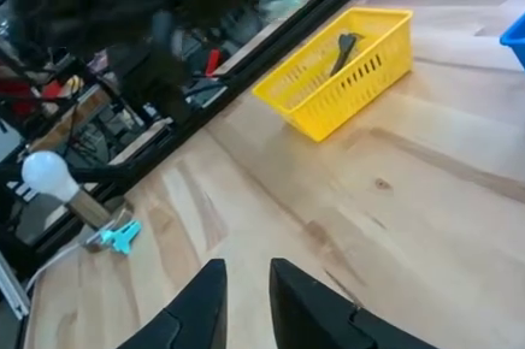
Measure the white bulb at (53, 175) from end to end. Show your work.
Physical span ≈ 7.7 cm
Edges: (25, 161), (78, 188)
Span in the image = √((78 - 25)² + (188 - 161)²) = 59 px
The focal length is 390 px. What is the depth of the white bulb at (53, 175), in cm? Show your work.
Depth = focal length × physical span / span in the image = 390 × 7.7 / 59 = 50.9 cm
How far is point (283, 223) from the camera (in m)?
0.370
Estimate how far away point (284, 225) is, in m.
0.367
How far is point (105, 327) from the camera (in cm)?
43.3
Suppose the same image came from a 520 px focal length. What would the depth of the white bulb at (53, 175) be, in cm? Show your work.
Depth = focal length × physical span / span in the image = 520 × 7.7 / 59 = 67.9 cm
